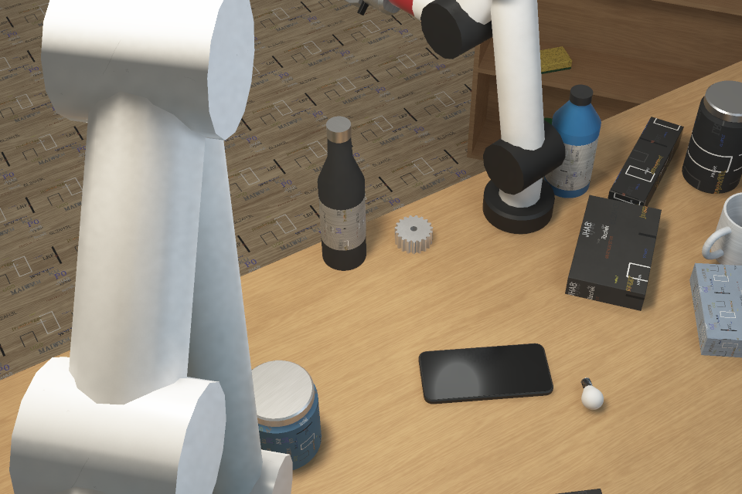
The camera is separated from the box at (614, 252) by 1.38 m.
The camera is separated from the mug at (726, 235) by 1.38 m.
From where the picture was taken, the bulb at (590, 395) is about 1.24 m away.
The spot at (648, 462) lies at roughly 1.21 m from the camera.
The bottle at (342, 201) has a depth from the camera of 1.32 m.
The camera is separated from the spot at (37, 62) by 3.23 m.
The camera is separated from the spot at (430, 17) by 1.31 m.
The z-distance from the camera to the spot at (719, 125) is 1.41 m.
